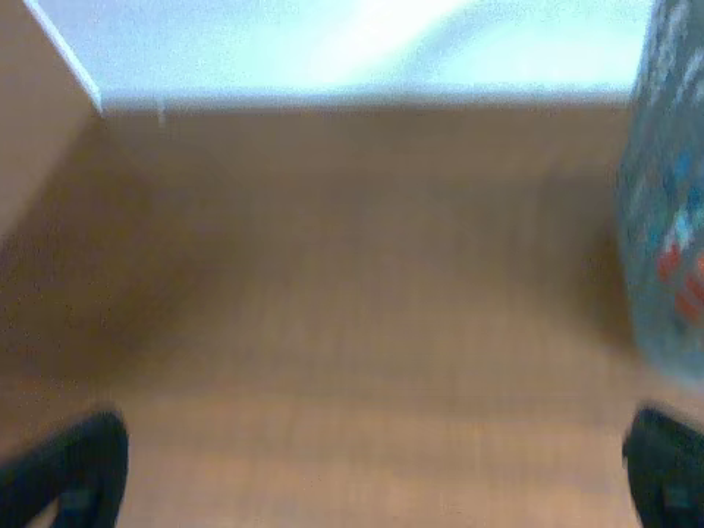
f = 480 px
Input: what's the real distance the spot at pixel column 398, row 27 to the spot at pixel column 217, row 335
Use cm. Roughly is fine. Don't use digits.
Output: Forty-one centimetres.
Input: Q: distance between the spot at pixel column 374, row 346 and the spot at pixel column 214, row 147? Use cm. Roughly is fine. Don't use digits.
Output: Thirty-seven centimetres.
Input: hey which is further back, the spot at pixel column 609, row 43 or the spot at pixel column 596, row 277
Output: The spot at pixel column 609, row 43.
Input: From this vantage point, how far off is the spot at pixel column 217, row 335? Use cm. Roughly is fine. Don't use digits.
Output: Forty-eight centimetres.
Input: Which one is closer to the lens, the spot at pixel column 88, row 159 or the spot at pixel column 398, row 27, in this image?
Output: The spot at pixel column 398, row 27.
